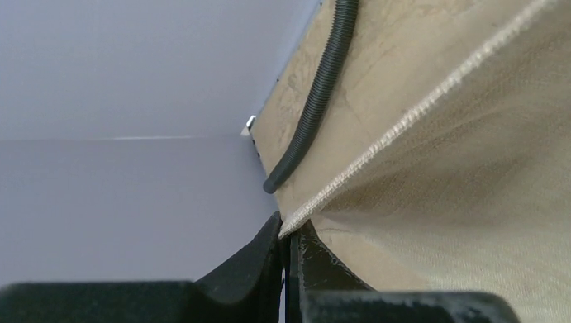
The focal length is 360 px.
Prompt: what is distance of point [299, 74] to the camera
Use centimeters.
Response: About 48.0 cm from the camera.

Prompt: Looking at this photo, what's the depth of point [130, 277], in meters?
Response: Depth: 0.469 m.

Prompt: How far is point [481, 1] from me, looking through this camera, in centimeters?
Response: It's about 25.9 cm away.

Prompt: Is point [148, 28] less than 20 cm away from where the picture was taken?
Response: no

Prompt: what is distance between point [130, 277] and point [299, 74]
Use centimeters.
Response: Close to 34.3 cm.

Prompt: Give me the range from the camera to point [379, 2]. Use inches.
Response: It's about 13.6 in away.

